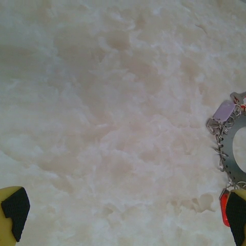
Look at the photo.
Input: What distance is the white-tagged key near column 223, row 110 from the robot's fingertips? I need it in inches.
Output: The distance from the fingertips to the white-tagged key near column 223, row 110 is 12.5 inches.
